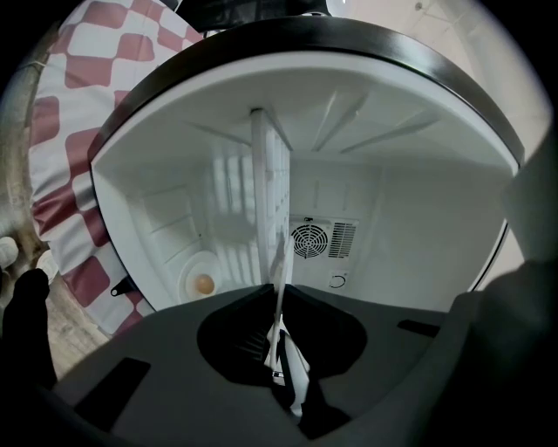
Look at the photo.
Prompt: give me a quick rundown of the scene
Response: The gripper is facing into a white-lined compartment with a dark outer rim and a vented panel at the back. A small brownish-orange rounded item sits on a round white dish inside, on the left. A red and white checkered cloth is outside on the left.

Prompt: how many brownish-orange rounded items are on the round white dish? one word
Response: One

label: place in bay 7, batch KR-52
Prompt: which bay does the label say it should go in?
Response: bay 7

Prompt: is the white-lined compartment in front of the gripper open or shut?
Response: open

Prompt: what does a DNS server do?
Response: translates domain names into IP addresses

Prompt: Estimate depth: pixel (306, 142). Answer in cm. Round it. Answer in a sentence.
Response: It's about 13 centimeters away.

